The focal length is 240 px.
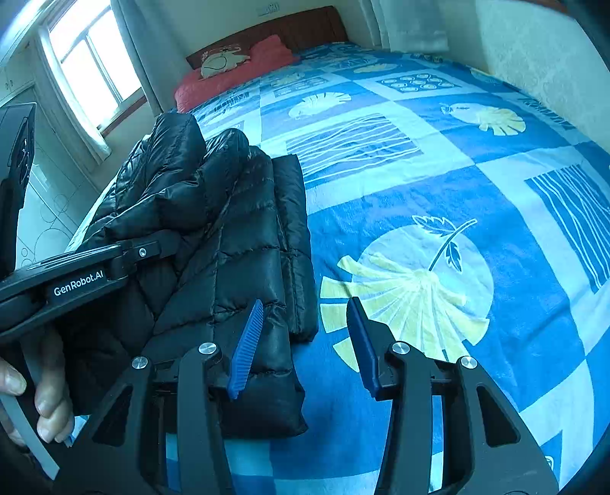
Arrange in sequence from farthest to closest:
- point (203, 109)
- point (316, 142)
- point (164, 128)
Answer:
point (203, 109) > point (316, 142) > point (164, 128)

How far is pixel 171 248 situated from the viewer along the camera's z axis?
0.494 ft

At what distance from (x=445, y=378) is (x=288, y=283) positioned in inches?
4.38

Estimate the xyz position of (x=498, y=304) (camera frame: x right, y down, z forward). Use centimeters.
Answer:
(13.0, 3.9, 11.3)

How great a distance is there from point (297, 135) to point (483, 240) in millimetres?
302

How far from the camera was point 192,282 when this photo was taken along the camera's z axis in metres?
0.153

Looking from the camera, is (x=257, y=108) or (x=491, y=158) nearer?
(x=491, y=158)

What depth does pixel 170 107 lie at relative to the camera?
135.8 centimetres

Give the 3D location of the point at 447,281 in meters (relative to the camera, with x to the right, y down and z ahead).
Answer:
(0.098, 0.025, 0.138)

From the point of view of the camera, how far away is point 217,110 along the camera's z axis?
2.386ft

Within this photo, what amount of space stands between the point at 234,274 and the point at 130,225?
0.083m

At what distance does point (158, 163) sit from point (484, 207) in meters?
0.288

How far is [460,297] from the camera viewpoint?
0.128 metres

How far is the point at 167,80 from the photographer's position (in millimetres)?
1188

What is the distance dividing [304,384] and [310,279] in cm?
7.3

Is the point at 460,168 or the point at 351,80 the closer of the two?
the point at 460,168

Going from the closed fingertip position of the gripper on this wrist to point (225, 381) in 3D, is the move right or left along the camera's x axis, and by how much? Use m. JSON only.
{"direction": "left", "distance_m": 0.027}

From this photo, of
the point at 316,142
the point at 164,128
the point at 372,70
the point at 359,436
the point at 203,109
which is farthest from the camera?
the point at 203,109

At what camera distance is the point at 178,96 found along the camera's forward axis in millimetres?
1159

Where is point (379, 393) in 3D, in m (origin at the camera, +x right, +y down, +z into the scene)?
(0.024, 0.047, 0.061)

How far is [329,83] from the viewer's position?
51.5 centimetres

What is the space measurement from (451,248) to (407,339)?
7.8 centimetres

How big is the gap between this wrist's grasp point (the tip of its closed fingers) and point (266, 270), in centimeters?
3.6

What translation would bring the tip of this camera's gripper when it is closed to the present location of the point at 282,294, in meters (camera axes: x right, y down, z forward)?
(-0.015, -0.007, 0.008)

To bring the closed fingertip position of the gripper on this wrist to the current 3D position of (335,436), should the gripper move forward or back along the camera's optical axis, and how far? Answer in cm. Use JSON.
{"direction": "back", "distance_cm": 2.7}

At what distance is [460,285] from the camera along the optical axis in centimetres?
13.2

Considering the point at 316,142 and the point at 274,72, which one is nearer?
the point at 316,142
